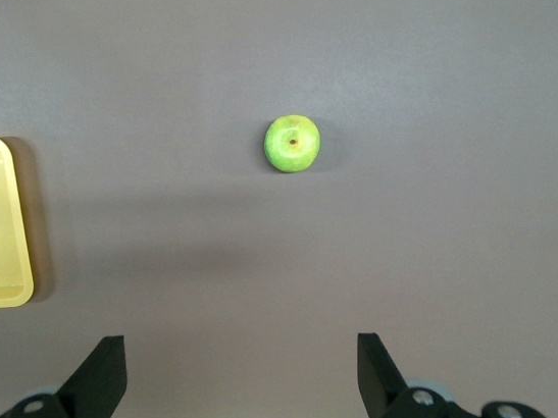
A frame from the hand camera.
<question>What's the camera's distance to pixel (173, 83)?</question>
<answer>56.4 cm</answer>
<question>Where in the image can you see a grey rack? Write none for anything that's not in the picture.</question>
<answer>none</answer>
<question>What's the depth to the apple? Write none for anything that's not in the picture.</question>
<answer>51.9 cm</answer>
